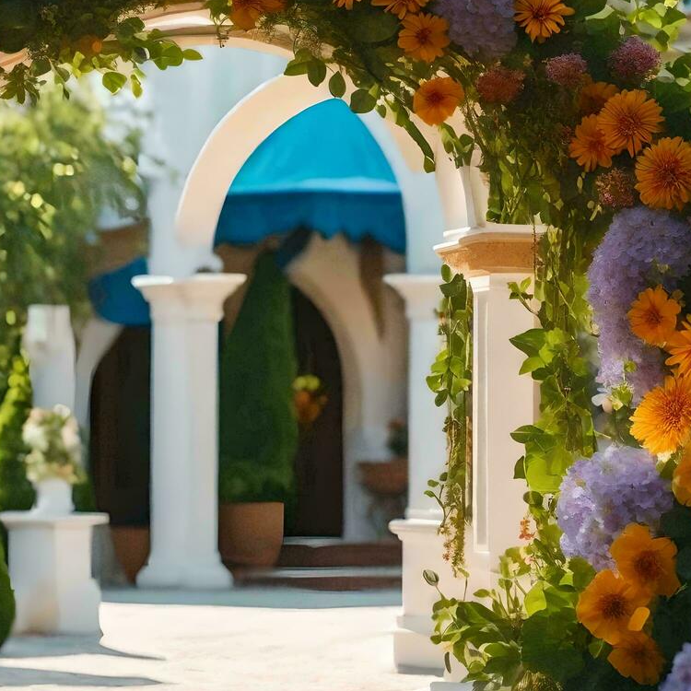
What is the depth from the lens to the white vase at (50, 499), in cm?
1232.0
